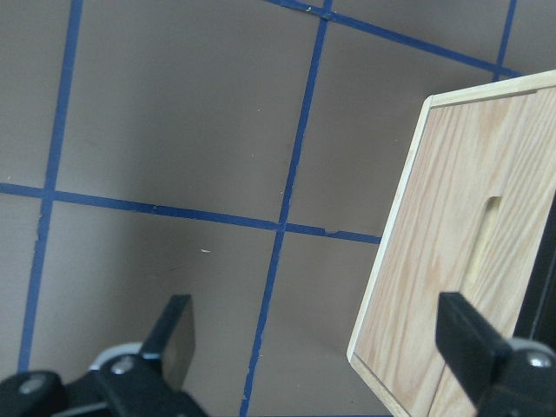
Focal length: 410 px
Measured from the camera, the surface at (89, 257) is 0.41 meters away.
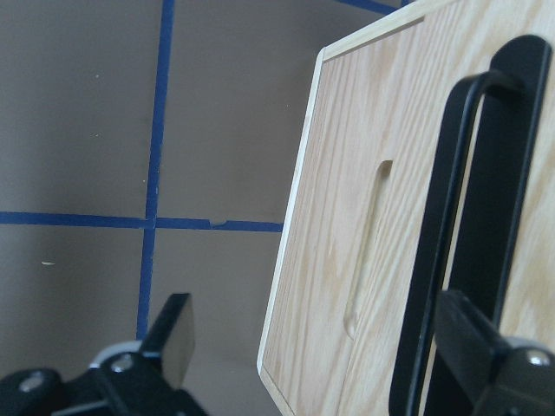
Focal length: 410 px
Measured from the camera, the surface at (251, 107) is 0.39 meters away.
